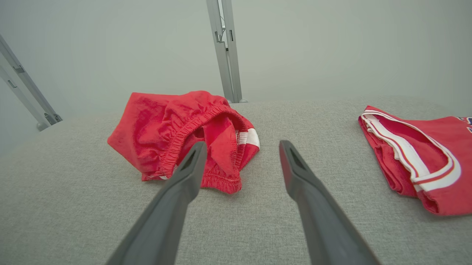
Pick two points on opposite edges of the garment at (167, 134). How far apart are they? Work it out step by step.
Actual size ~ 19.5 cm
Edge pixels: (116, 127), (259, 148)
Size in pixels = sqrt((259 - 116)**2 + (148 - 127)**2) = 145 px
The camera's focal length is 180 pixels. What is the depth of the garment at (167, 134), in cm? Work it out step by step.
Distance from the camera = focal length * actual size / size in pixels = 180 * 19.5 / 145 = 24.2 cm
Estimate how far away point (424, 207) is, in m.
0.177
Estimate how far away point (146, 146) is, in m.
0.234
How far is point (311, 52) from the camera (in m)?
0.626
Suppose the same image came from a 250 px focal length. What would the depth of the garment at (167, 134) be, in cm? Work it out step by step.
Distance from the camera = focal length * actual size / size in pixels = 250 * 19.5 / 145 = 33.6 cm
